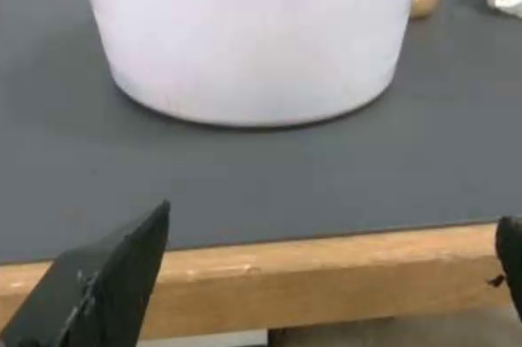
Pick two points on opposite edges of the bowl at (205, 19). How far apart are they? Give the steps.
Actual span ≈ 17.6 cm
Edge pixels: (96, 19), (408, 19)
Span in the image = 408 - 96 = 312 px
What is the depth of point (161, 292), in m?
0.155
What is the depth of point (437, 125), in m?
0.239
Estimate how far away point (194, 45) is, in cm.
20.4
